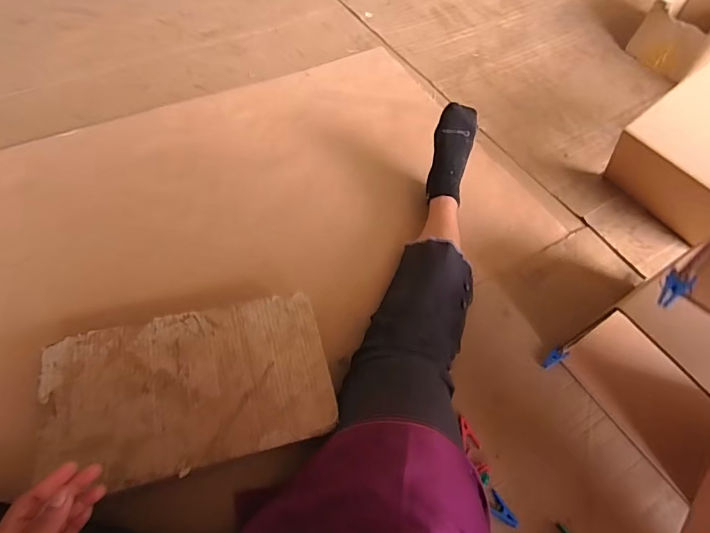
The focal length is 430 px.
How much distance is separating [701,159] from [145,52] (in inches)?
47.30

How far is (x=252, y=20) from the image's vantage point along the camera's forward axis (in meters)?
1.182

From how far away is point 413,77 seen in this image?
1.090 meters

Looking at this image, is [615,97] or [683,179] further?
[615,97]

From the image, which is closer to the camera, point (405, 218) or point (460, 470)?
point (460, 470)

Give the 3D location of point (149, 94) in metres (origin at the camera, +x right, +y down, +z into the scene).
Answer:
(-0.470, -0.395, 0.984)

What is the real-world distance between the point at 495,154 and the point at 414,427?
0.687m

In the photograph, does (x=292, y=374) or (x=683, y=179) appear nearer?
(x=292, y=374)

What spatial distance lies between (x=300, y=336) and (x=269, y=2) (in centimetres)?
106.3

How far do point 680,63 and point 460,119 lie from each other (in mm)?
787

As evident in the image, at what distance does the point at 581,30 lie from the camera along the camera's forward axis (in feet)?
4.184

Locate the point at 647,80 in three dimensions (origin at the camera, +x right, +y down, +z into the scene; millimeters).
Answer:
(797, -506, 1171)

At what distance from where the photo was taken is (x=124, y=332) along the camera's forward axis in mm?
606

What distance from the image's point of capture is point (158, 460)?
1.733 feet

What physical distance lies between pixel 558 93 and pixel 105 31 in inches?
45.92

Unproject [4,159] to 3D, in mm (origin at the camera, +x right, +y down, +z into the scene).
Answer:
(-656, -200, 804)

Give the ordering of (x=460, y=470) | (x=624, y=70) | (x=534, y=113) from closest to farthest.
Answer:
1. (x=460, y=470)
2. (x=534, y=113)
3. (x=624, y=70)

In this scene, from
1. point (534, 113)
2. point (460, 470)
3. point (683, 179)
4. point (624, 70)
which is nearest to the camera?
point (460, 470)

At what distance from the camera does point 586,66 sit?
1.195 meters

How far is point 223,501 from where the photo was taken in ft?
1.932

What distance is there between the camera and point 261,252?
0.818m

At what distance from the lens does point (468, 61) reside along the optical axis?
1.168 meters

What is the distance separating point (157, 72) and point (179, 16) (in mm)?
284
